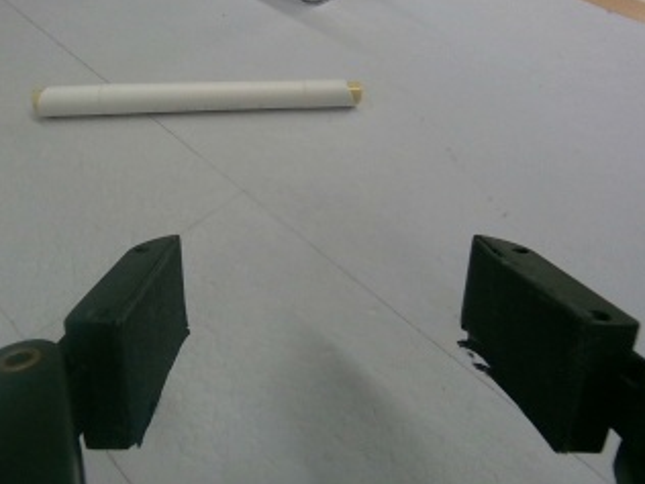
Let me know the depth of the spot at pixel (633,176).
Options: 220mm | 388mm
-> 220mm
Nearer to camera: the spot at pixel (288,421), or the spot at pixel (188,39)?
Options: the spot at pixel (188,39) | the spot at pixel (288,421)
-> the spot at pixel (288,421)
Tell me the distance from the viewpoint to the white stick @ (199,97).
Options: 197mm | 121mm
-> 197mm
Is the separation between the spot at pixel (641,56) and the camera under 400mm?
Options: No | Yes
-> Yes
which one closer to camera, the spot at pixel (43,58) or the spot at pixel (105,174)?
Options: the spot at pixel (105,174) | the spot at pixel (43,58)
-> the spot at pixel (105,174)
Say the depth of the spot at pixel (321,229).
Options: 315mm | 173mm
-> 173mm
